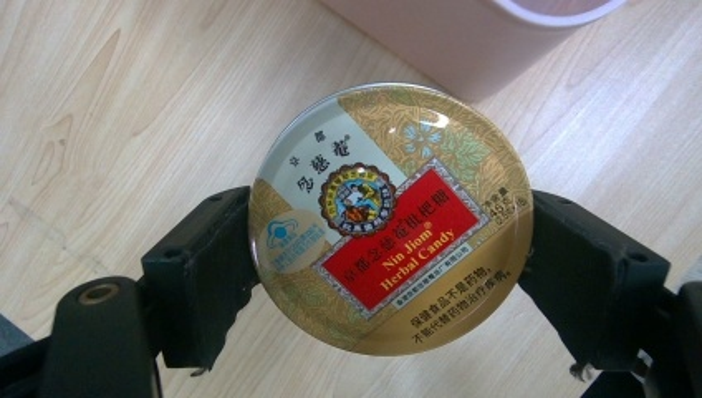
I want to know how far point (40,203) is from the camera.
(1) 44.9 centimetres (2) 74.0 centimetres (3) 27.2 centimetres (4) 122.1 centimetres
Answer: 3
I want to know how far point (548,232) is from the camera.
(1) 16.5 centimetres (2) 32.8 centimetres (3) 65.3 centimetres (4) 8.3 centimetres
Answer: 4
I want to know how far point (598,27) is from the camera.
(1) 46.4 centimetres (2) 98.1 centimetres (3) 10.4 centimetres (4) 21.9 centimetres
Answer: 4
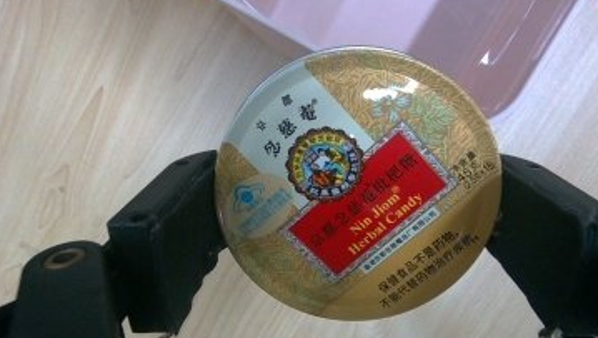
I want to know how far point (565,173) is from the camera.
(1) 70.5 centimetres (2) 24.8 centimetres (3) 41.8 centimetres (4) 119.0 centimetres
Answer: 2
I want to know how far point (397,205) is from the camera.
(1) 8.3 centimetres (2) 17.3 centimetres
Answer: 1
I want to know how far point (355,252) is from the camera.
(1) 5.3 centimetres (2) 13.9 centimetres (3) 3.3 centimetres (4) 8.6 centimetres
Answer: 4
